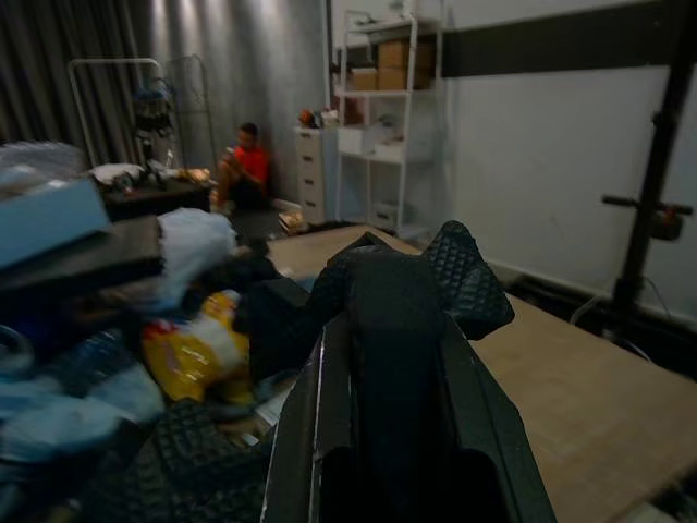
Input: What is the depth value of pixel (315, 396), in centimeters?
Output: 7.3 cm.
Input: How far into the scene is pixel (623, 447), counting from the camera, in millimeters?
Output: 337 mm.
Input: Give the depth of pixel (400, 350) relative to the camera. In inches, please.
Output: 3.1 in.
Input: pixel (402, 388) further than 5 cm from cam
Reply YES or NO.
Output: YES.
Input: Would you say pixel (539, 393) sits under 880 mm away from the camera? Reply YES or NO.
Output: YES.
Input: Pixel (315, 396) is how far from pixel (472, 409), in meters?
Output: 0.025 m.
